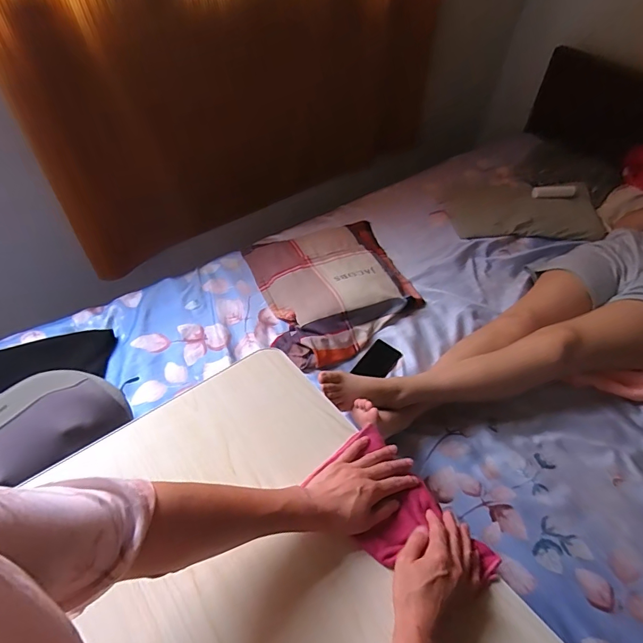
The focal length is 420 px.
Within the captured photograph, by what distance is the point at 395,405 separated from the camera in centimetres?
86.9

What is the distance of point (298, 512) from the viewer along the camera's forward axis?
502 mm

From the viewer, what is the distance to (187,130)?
1.444 m

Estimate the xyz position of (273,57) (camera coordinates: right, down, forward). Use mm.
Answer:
(-150, -831, 1309)

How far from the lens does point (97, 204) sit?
5.196 ft

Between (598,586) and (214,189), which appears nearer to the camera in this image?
(598,586)

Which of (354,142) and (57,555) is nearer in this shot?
(57,555)

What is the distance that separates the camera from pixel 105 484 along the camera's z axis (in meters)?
0.387

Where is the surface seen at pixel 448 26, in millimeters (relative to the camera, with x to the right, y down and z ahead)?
(463, -1073, 1516)

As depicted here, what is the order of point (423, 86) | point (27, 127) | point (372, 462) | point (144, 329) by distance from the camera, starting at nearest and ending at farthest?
point (372, 462)
point (144, 329)
point (27, 127)
point (423, 86)

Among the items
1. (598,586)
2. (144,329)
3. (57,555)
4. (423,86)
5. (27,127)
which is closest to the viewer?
(57,555)

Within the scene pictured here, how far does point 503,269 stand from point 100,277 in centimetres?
161.0

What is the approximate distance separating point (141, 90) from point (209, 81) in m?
0.203

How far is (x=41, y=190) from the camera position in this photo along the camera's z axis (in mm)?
1463

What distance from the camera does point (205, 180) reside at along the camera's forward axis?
1673mm

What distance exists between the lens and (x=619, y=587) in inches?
29.77

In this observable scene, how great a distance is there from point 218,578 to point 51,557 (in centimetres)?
27.2

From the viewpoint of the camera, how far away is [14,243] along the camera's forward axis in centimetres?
158.3

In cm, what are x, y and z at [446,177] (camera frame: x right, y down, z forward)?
(44.9, -51.7, 149.3)

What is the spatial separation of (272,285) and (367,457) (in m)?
0.652

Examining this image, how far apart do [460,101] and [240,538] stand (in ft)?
6.438

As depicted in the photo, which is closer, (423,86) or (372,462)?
(372,462)

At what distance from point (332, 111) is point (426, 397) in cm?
124.1
